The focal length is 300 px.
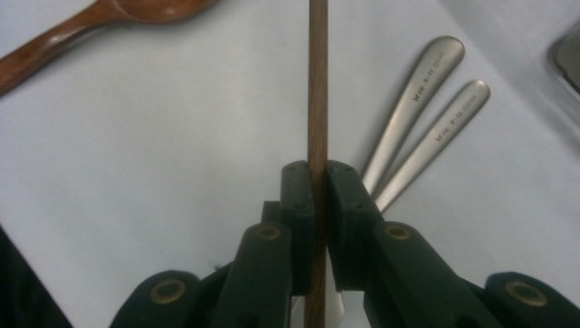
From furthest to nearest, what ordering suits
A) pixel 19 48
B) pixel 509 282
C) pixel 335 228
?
pixel 19 48 > pixel 335 228 > pixel 509 282

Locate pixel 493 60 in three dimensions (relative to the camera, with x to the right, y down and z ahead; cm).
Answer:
(10.2, -5.2, 14.7)

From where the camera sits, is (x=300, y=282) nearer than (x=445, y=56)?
Yes

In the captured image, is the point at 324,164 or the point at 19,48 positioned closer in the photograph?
the point at 324,164

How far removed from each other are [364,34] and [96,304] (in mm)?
189

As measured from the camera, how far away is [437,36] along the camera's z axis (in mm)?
149

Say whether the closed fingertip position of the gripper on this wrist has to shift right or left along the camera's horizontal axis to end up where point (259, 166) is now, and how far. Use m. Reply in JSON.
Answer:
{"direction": "left", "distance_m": 0.024}

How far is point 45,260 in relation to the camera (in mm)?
146

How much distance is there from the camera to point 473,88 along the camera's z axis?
14.6 cm

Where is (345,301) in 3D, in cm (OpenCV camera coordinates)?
(2.7, 6.6, 14.2)

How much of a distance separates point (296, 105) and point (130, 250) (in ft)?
0.357

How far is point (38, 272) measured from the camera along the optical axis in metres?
0.146

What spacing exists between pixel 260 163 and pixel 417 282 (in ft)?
0.339

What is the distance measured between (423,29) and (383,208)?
0.092 m

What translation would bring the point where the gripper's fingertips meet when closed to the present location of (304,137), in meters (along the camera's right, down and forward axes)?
(-0.002, -0.020, 0.035)

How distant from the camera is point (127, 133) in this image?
0.149 meters

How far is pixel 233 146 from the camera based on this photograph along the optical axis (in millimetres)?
148

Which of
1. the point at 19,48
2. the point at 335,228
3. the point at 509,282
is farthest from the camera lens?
the point at 19,48

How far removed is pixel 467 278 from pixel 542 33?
0.127 meters

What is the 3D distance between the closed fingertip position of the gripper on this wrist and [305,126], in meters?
0.043

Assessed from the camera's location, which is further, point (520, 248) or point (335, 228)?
point (520, 248)

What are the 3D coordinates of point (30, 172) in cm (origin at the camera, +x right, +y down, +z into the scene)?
(-13.0, 0.4, 14.8)

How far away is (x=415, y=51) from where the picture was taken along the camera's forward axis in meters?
0.148

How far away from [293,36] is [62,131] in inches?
4.98

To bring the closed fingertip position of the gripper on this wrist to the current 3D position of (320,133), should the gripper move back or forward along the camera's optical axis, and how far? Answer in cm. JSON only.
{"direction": "back", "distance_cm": 2.3}

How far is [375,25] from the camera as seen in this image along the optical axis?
149mm

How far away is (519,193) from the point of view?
14.4 cm
